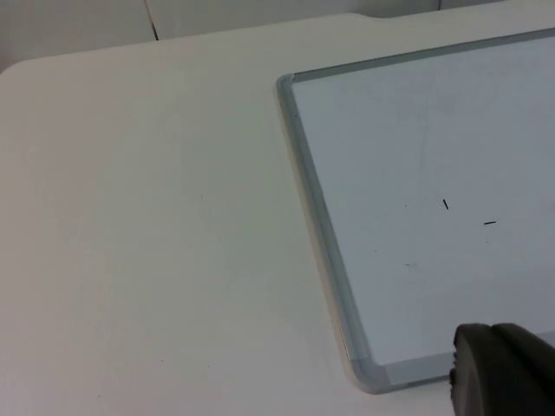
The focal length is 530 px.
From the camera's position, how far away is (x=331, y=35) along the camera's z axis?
2.321 ft

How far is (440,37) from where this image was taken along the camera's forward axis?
2.226ft

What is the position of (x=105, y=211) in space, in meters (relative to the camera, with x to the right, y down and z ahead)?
(-0.175, -0.006, 0.534)

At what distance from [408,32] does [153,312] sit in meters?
0.485

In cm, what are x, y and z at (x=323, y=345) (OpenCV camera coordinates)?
(3.3, 10.1, 42.0)

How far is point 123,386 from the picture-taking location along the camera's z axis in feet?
1.352

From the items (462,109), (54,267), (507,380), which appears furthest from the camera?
(462,109)

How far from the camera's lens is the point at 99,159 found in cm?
58.6

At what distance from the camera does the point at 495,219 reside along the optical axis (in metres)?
0.484

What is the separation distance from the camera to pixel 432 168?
53.2 cm

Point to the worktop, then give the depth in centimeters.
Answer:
(148, 235), 51.0 centimeters

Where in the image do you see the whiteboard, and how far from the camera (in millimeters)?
(338, 287), 453 millimeters

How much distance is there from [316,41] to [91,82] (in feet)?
0.965

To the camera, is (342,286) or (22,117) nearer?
(342,286)

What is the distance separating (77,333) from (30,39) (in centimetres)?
45.3

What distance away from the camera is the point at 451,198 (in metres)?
0.505

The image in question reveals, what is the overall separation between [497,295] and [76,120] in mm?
496

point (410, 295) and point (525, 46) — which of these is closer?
point (410, 295)

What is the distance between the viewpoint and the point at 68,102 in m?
0.659
